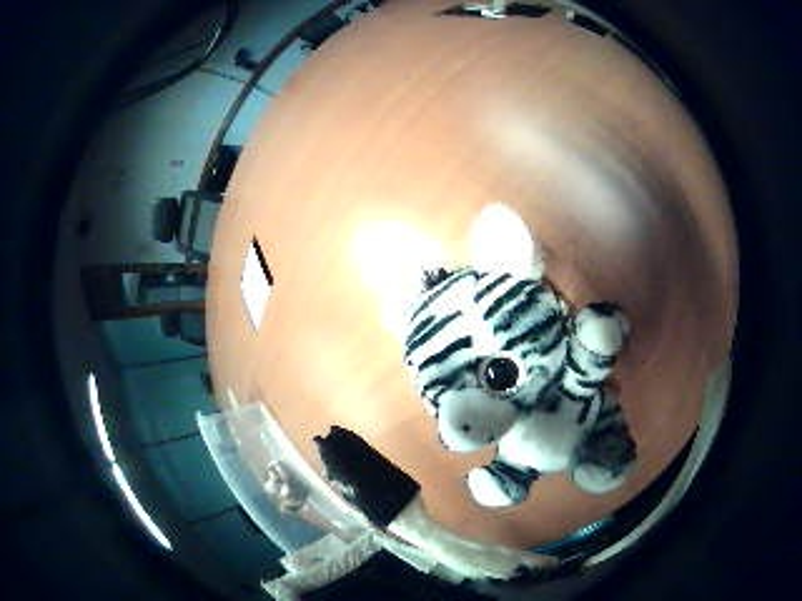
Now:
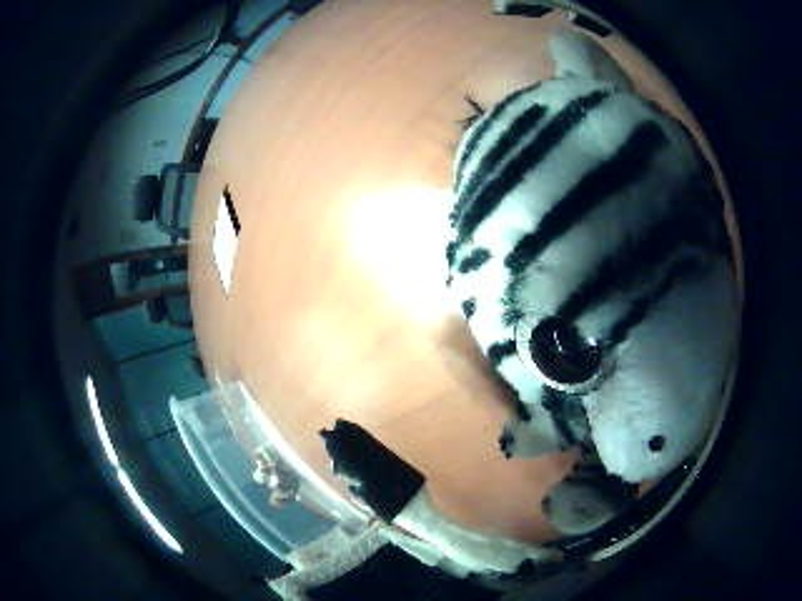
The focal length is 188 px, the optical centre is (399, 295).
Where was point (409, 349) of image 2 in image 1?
[400, 387]
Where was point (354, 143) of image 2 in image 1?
[366, 249]
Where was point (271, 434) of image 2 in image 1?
[287, 450]
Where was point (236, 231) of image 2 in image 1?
[269, 282]
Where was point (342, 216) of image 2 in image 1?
[358, 300]
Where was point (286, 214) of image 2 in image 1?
[317, 285]
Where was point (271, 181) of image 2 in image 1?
[302, 254]
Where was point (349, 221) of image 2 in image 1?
[363, 305]
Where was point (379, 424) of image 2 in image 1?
[380, 436]
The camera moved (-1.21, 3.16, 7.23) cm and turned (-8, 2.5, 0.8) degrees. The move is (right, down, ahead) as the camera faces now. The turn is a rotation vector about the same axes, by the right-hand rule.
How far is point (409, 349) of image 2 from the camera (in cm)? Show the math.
Same point in image 1: (400, 387)
Lens distortion: small
With the camera's turn undone = (400, 387) rotated by (8, -2.5, -0.8) degrees = (393, 356)
Disparity in x = 393 - 409 = -16 px
Pixels from centre = 393 - 399 = -6 px
Depth = (focal length × move right - pixels from centre × move ahead) / disparity = (188 × (-1.21) - (-6) × 7.23) / (-16) = (-227.48 - (-43.38)) / (-16) = -184.1 / (-16) = 11.5 cm
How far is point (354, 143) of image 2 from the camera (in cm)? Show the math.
Same point in image 1: (366, 249)
Lens distortion: too large to triangulate
Estimated depth ≈ 10.4 cm
